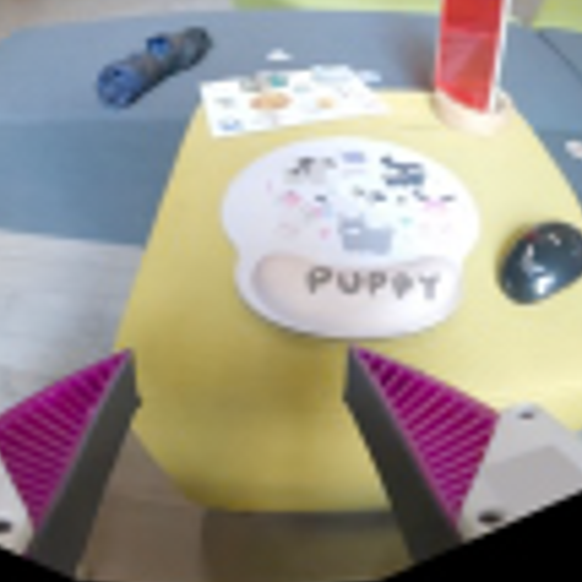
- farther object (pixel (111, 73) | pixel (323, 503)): Pixel (111, 73)
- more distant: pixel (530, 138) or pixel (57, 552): Pixel (530, 138)
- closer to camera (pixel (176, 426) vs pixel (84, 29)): Pixel (176, 426)
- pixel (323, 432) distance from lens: 32.6cm
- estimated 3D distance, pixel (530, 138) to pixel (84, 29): 97.2cm
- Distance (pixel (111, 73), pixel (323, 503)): 65.8cm
